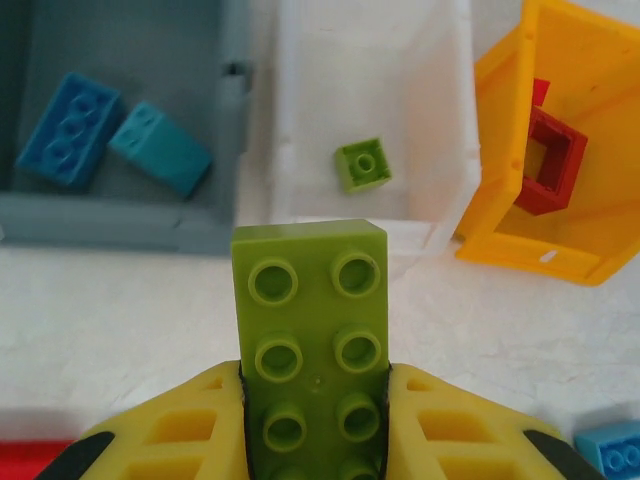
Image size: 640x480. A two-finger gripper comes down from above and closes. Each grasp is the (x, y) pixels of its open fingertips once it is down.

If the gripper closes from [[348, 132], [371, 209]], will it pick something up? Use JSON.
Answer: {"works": true}

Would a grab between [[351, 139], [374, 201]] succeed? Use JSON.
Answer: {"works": true}

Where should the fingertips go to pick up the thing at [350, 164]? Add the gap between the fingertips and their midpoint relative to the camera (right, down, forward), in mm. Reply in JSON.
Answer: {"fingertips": [[342, 132], [372, 210]], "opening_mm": 62, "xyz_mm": [32, -52, 290]}

